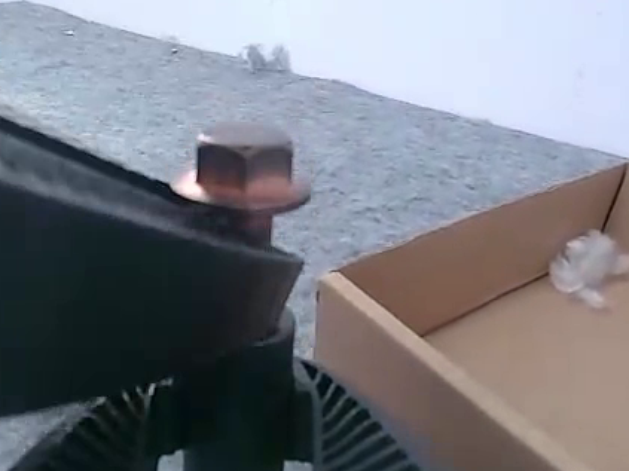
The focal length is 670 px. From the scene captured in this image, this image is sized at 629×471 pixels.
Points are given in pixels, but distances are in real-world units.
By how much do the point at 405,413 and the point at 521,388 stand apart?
0.190 ft

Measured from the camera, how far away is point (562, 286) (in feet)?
0.795

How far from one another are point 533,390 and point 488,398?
0.070m

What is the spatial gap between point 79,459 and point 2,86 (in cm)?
38.4

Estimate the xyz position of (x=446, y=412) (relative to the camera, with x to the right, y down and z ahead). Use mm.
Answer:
(28, 37, 143)

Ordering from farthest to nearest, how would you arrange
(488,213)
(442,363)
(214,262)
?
(488,213)
(442,363)
(214,262)

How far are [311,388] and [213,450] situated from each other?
0.018 meters

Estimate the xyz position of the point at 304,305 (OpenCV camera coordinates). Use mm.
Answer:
(-4, 23, 224)

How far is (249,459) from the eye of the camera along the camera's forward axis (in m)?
0.106

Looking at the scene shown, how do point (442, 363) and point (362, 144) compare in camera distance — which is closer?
point (442, 363)

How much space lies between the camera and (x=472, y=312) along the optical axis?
0.229 metres

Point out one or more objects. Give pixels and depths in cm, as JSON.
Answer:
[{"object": "black sleeve", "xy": [235, 427], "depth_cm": 10.4}]

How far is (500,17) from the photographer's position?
0.415 m

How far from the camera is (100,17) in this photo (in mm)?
601

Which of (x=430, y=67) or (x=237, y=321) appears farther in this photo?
(x=430, y=67)

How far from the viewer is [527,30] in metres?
0.410

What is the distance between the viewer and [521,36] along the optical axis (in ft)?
1.353

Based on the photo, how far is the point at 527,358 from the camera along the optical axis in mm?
210
